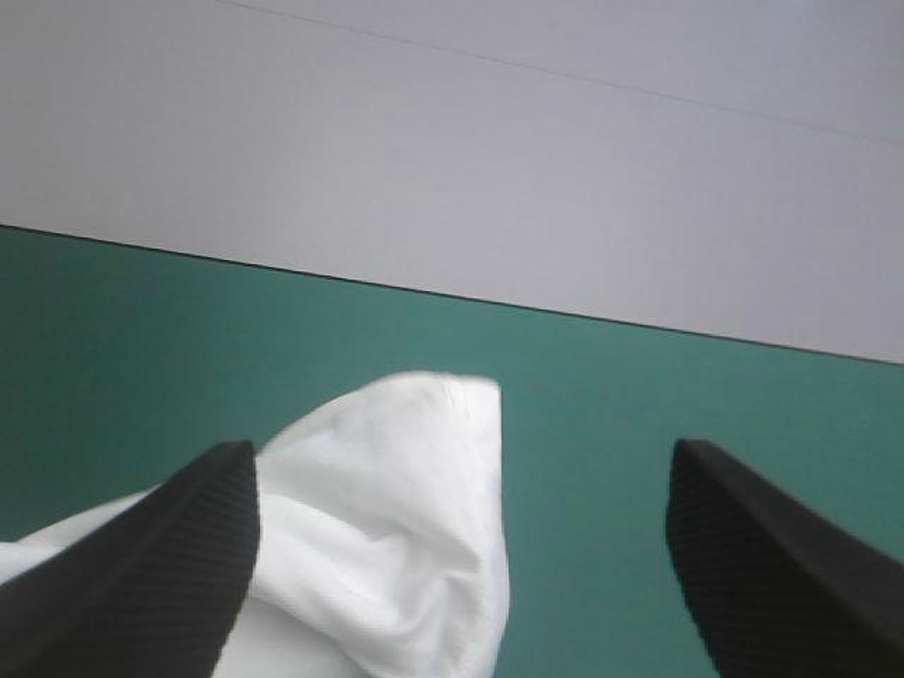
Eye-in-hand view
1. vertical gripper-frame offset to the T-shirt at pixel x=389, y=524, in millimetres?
Down: 103 mm
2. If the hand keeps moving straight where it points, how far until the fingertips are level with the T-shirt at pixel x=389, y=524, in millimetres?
122 mm
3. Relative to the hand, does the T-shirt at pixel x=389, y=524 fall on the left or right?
Left
